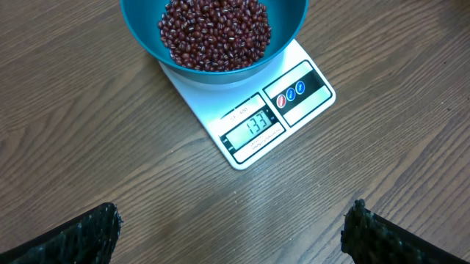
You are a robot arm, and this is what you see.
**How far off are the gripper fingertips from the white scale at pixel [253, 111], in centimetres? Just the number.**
18.9

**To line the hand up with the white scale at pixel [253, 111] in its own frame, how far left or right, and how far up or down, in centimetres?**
right: 2.0, down: 2.5

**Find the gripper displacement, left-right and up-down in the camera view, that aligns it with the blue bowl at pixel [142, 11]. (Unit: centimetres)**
left: 9.2, up: 7.8

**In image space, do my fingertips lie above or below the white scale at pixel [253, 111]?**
below

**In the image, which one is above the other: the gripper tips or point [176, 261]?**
the gripper tips

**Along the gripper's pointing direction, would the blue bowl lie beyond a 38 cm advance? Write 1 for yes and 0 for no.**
0

